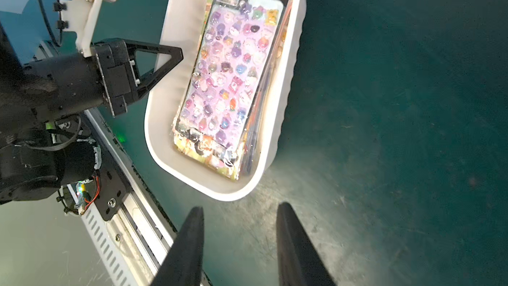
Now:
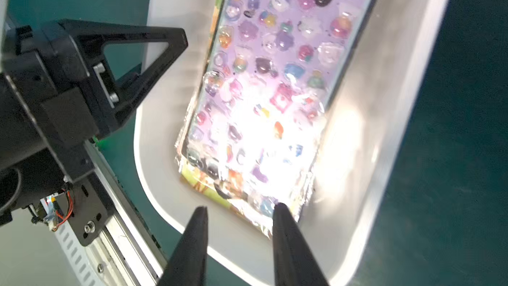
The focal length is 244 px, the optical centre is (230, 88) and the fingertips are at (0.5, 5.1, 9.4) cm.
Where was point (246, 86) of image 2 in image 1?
[215, 80]
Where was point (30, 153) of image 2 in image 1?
[93, 103]
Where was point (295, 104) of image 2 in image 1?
[241, 87]
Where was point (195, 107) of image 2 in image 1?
[186, 93]
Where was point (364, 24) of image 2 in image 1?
[274, 40]
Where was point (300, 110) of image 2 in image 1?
[244, 91]
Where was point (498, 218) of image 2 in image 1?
[365, 140]
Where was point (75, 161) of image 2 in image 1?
[118, 103]
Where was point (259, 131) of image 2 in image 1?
[222, 106]
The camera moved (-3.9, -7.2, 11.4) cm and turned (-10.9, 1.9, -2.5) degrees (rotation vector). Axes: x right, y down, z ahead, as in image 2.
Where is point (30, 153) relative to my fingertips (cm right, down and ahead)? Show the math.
Same point in image 1: (93, 103)
Lens distortion: small
Corrected for the turn = (93, 103) rotated by (10.9, -1.9, 2.5) degrees = (81, 50)
Shift in y = 50 - 153 = -103 px
Pixels from centre = 50 - 88 = -38 px
Depth = (focal length * move down - pixels from centre * move ahead) / shift = (244 * (-7.2) - (-38) * 11.4) / (-103) = (-1756.8 - (-433.2)) / (-103) = -1323.6 / (-103) = 12.9 cm
Right of the camera: about -10.6 cm
Down from the camera: about 3.2 cm
Offset = (right, down, depth) - fingertips = (-10.6, 3.2, 12.9) - (0.5, 5.1, 9.4) = (-11.1, -1.9, 3.5) cm
Between the fingers? no
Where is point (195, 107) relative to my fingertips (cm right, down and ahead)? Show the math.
Same point in image 1: (186, 93)
Lens distortion: small
Corrected for the turn = (186, 93) rotated by (10.9, -1.9, 2.5) degrees = (178, 44)
Shift in y = 44 - 107 = -63 px
Pixels from centre = 44 - 88 = -44 px
Depth = (focal length * move down - pixels from centre * move ahead) / shift = (244 * (-7.2) - (-44) * 11.4) / (-63) = (-1756.8 - (-501.6)) / (-63) = -1255.2 / (-63) = 19.9 cm
Right of the camera: about -2.8 cm
Down from the camera: about 1.4 cm
Offset = (right, down, depth) - fingertips = (-2.8, 1.4, 19.9) - (0.5, 5.1, 9.4) = (-3.3, -3.7, 10.5) cm
Between the fingers? no
